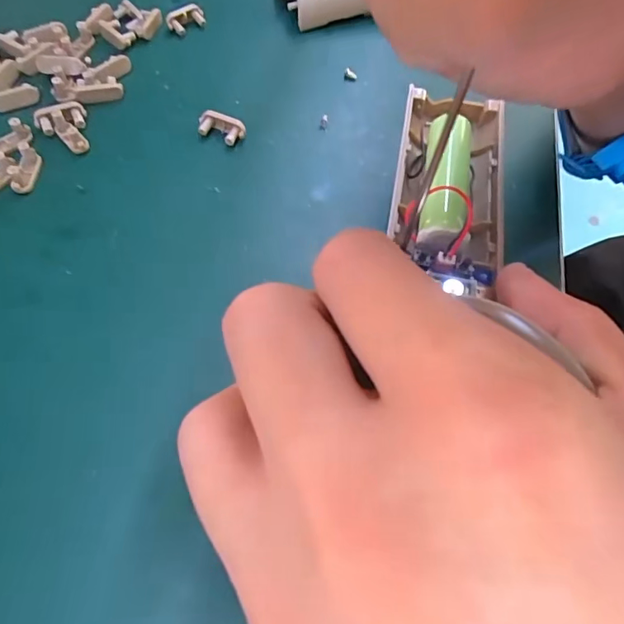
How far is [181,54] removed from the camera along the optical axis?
22.3cm

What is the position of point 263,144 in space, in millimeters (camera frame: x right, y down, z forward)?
(-20, -71, 201)

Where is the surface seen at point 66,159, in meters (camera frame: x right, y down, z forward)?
(-0.097, -0.060, 0.188)

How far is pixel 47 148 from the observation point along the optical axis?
188 millimetres

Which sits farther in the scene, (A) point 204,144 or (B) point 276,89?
(B) point 276,89

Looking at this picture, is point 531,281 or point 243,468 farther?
point 531,281

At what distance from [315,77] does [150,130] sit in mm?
81

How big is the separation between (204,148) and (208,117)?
1.3 cm

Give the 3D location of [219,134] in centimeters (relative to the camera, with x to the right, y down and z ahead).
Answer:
(-3.9, -7.4, 19.9)

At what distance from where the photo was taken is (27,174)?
0.179m

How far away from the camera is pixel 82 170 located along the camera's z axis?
0.186 m

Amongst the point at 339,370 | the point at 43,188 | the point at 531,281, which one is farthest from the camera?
the point at 43,188

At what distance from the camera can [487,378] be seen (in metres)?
0.061

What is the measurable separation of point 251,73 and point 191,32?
0.128ft

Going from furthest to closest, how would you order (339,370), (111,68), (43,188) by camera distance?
(111,68), (43,188), (339,370)

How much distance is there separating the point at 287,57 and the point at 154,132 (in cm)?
7.7

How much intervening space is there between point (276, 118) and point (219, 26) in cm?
6.7

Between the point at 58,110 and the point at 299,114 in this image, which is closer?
the point at 58,110

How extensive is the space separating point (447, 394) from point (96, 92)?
20.2cm

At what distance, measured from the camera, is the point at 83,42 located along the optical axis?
217 millimetres

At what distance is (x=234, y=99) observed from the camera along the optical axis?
21.3 centimetres

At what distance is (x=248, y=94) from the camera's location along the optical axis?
0.215 metres

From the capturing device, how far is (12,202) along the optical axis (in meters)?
0.176
